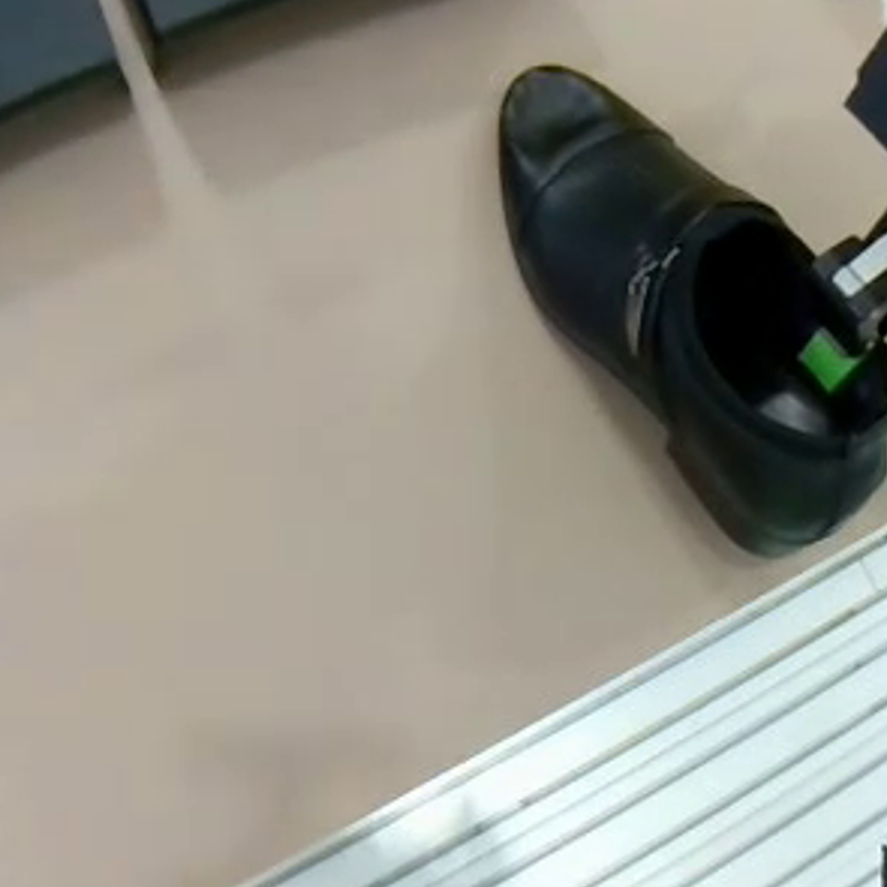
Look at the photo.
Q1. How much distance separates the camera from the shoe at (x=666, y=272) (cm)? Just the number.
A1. 42.5

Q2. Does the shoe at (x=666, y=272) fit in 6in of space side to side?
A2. yes

